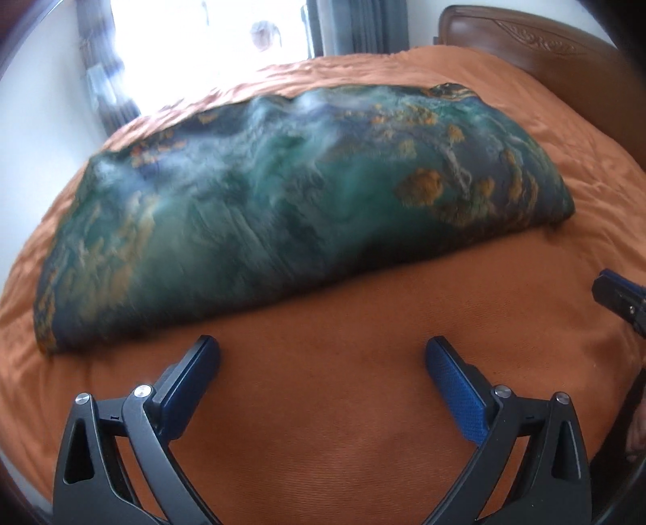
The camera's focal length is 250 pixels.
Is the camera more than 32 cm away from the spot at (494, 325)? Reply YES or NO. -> NO
